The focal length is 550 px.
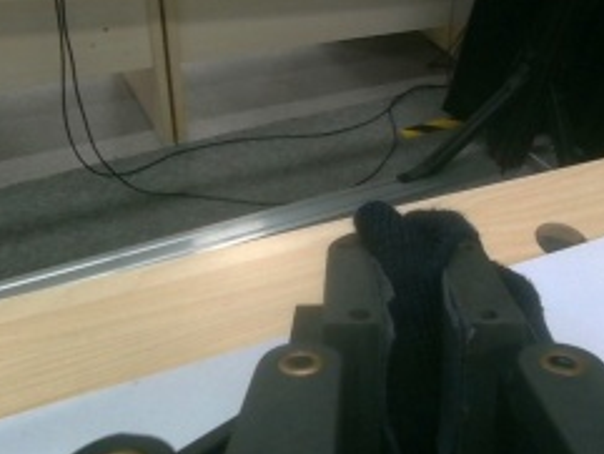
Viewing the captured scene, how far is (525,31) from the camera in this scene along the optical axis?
4.529ft

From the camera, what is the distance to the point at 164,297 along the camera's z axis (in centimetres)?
37.9

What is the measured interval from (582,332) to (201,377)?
10.01 inches

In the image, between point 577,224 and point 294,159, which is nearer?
point 577,224

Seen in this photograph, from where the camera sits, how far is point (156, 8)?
130.2cm

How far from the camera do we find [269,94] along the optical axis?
1807 mm

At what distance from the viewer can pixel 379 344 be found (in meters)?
0.08

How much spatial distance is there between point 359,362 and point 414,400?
1.8cm

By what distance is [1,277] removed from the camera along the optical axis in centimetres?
119.9

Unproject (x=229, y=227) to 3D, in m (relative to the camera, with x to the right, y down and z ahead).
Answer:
(-0.171, 0.001, 1.331)

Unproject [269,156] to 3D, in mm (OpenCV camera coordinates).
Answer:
(-89, -199, 1573)

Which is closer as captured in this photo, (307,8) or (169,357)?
(169,357)

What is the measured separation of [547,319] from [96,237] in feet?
3.74

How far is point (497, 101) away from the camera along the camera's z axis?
1.45 meters

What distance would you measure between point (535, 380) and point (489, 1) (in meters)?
1.46

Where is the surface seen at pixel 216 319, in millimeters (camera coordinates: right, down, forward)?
(-56, 62, 368)

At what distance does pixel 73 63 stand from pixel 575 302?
1.17m

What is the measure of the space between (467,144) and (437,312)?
1.50 meters

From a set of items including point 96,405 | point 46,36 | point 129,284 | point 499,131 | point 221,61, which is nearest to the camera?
point 96,405

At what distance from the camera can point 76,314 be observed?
1.196 ft

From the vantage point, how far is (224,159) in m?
1.55

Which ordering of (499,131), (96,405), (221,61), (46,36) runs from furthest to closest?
1. (221,61)
2. (499,131)
3. (46,36)
4. (96,405)

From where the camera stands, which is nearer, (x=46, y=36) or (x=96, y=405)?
(x=96, y=405)
